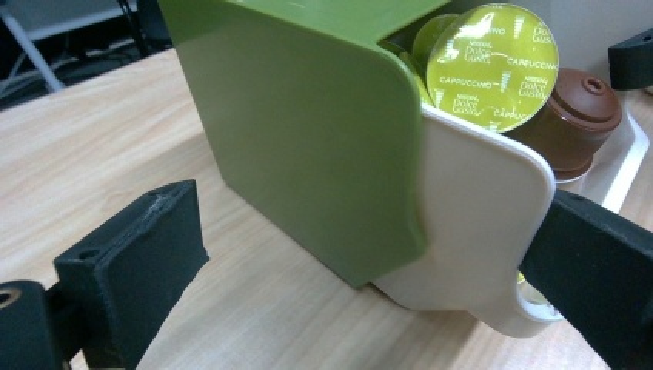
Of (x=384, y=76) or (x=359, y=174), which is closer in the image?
(x=384, y=76)

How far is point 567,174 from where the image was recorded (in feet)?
0.517

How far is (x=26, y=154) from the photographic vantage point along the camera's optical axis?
0.265 metres

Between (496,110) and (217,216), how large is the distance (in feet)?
0.550

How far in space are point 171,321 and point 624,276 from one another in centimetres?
17.9

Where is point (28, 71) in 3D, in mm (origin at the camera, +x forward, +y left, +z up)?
(1562, 1403, 534)

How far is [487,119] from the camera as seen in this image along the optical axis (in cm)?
12.3

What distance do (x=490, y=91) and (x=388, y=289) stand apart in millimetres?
100

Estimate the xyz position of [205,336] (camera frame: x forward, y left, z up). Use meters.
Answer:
(0.163, 0.059, -0.074)

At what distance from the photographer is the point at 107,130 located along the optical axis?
28.3 cm

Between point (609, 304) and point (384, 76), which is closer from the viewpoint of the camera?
point (609, 304)

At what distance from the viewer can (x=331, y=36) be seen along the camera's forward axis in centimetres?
9.3

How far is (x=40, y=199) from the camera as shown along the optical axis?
230mm

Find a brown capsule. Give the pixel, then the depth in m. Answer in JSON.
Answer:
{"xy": [581, 116], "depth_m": 0.140}

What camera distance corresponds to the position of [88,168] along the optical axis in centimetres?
25.0

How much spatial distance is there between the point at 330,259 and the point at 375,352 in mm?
49

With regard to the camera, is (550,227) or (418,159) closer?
(550,227)

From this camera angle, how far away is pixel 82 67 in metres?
1.643
